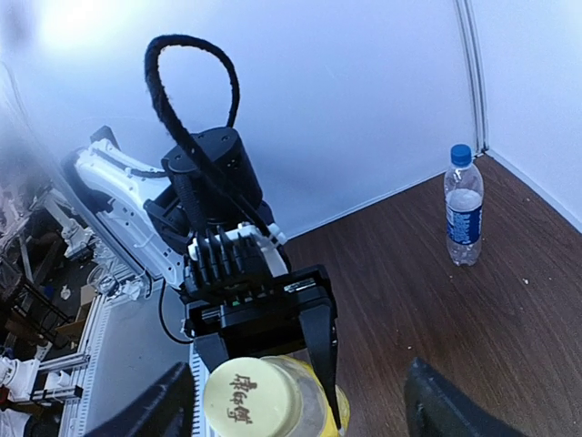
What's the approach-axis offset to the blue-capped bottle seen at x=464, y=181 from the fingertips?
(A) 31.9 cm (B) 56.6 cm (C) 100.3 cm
A

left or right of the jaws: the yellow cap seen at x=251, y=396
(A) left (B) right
A

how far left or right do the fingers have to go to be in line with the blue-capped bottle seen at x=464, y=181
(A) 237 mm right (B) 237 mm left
A

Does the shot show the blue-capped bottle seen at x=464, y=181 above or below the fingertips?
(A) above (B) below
A

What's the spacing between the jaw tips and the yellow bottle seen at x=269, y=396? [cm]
1.7 cm

